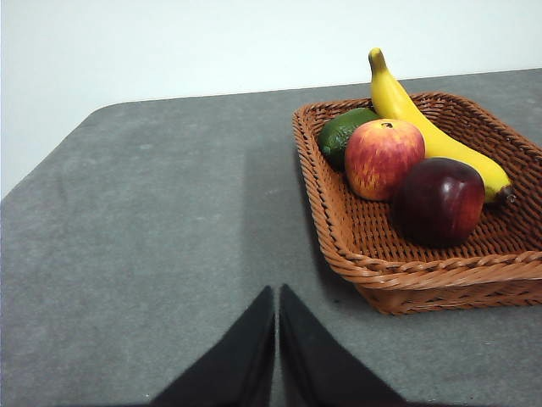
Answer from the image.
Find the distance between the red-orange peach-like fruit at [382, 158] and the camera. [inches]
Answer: 12.6 in
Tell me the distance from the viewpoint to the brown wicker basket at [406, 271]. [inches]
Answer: 8.3 in
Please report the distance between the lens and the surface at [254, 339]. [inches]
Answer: 3.5 in
